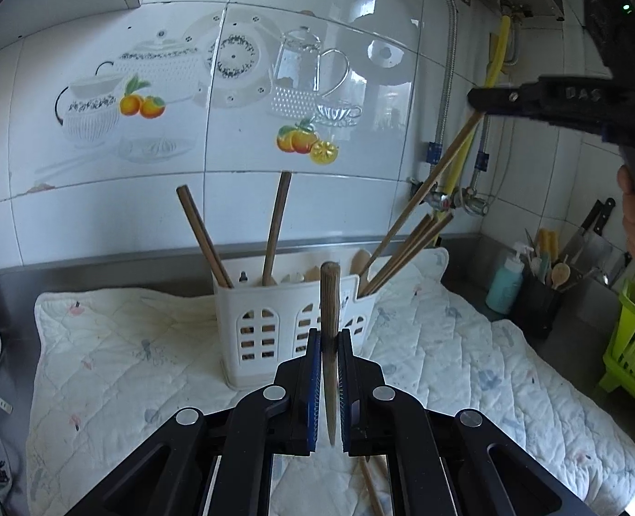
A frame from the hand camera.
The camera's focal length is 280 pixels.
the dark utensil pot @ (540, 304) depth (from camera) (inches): 17.7
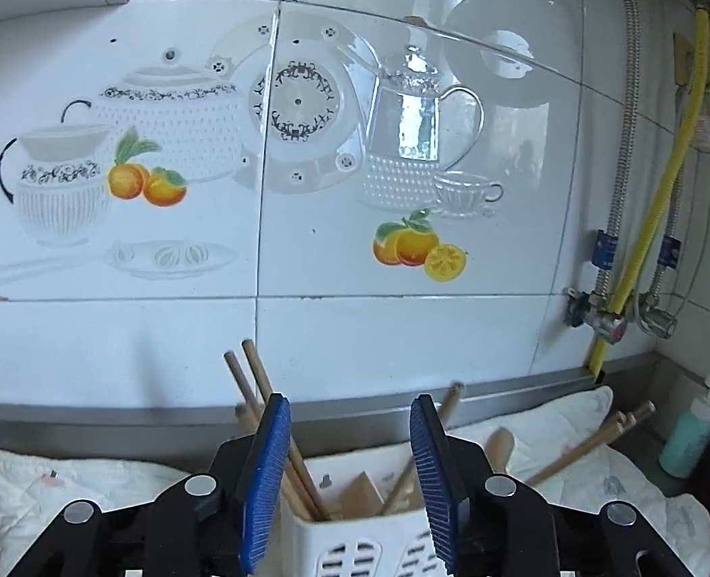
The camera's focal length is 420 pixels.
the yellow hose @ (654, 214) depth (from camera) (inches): 16.1
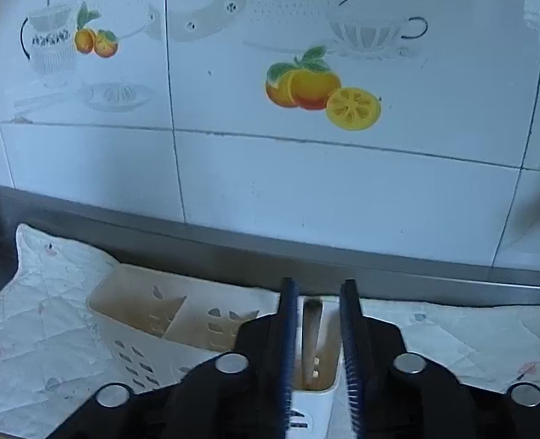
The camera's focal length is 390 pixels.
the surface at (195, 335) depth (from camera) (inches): 11.5
